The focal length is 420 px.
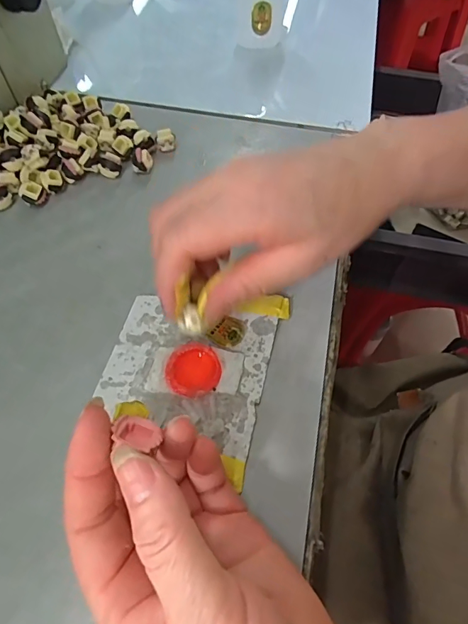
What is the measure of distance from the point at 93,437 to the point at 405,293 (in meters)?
0.588

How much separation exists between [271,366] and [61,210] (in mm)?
189

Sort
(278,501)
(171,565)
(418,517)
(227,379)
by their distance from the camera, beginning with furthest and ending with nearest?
(418,517)
(227,379)
(278,501)
(171,565)

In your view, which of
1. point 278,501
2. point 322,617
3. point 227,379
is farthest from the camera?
point 227,379

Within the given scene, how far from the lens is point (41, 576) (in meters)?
0.183

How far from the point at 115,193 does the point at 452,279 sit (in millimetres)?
508

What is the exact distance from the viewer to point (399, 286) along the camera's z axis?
636mm

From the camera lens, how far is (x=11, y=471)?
8.12 inches

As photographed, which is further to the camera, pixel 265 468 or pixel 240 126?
pixel 240 126

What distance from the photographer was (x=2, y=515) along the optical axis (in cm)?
19.5

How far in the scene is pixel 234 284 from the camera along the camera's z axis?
0.205 metres

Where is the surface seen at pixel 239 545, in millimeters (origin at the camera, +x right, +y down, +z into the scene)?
(2, 97, 172)

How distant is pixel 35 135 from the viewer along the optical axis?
303 mm

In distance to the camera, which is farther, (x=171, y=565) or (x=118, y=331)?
(x=118, y=331)

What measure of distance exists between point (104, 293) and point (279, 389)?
0.125m

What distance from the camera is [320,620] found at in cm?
16.1

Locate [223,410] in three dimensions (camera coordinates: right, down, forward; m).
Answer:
(-0.006, 0.054, 0.226)

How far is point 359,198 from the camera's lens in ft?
0.643

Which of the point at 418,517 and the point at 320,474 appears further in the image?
the point at 418,517

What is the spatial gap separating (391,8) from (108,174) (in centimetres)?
123.5

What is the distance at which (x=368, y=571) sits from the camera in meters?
0.283

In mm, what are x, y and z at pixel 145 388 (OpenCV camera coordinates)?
(-49, 42, 229)

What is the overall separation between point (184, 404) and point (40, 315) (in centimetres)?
11.0
